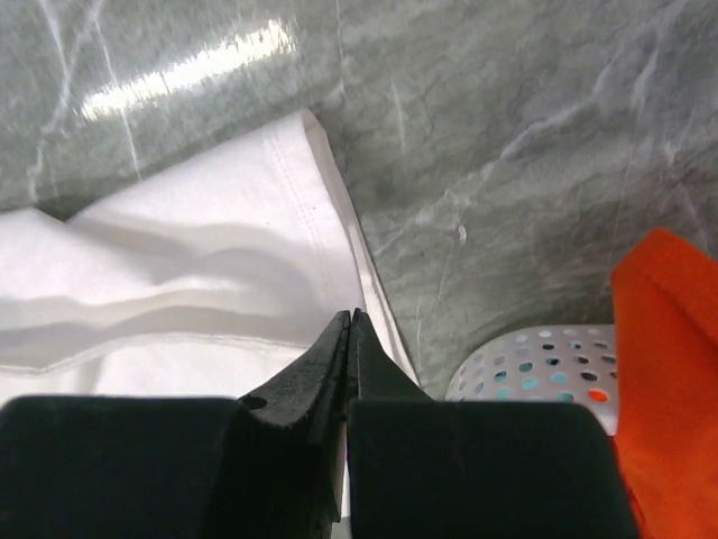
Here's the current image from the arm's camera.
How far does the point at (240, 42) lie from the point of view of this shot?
approx. 17.6 centimetres

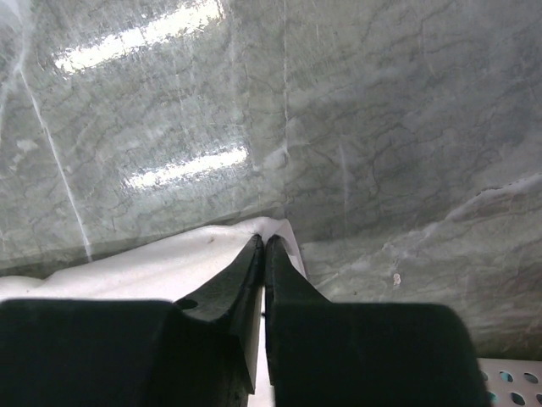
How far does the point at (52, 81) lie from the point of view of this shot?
approx. 12.4 centimetres

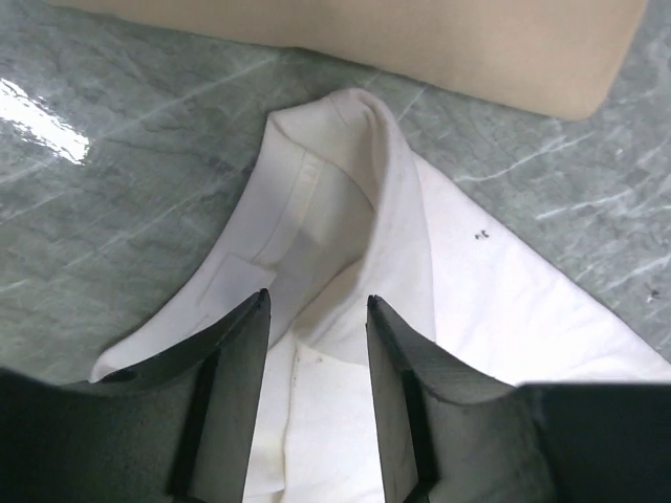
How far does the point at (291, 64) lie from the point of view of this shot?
approx. 16.0 centimetres

